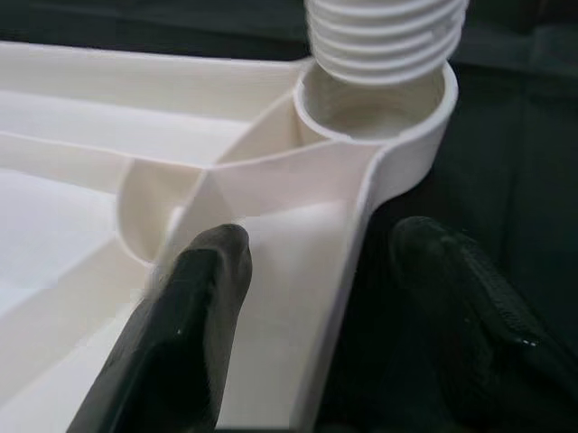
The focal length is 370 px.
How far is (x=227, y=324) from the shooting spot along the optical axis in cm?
7.7

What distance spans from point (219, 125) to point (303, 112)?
0.071 metres

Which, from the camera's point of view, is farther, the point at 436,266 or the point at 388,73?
the point at 388,73

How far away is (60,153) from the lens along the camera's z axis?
179 mm

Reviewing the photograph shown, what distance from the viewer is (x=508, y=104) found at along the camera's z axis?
0.192 m

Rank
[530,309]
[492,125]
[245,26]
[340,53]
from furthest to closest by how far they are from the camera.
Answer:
[245,26] > [492,125] > [340,53] > [530,309]

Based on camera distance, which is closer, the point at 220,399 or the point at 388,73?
the point at 220,399

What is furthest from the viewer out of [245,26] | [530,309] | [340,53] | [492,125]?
[245,26]

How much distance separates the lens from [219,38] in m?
0.264

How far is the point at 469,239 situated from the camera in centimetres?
7.9

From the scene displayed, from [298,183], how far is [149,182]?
2.70 inches

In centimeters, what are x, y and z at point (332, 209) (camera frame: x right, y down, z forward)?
(1.7, -0.3, 14.4)

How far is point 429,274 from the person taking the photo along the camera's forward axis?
0.080 meters

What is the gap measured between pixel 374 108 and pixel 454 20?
0.214ft

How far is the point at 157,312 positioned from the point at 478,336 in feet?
0.179

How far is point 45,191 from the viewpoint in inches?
7.39

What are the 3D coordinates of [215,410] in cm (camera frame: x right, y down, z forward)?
(-1.4, 3.7, 6.9)

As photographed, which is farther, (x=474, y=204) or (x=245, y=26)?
(x=245, y=26)

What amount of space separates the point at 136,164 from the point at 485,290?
145 mm

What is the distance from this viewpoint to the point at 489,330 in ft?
0.197

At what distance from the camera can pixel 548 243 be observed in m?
0.142

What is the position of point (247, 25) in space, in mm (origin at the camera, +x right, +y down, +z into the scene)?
(-30, -138, 265)

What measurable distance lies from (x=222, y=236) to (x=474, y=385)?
5.9cm
